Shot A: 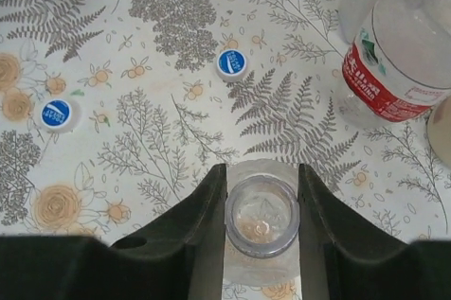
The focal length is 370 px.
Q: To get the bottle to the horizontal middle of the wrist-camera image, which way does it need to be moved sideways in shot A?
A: left
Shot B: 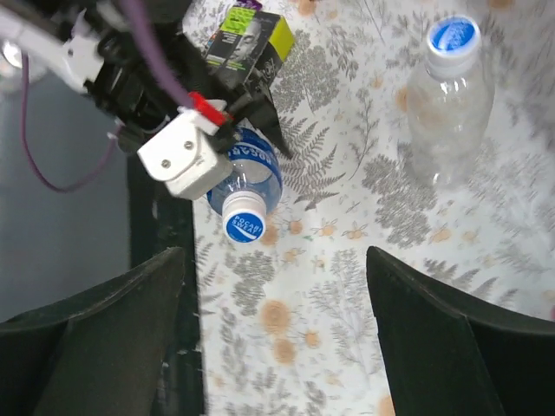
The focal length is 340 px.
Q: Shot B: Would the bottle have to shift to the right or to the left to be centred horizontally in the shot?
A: left
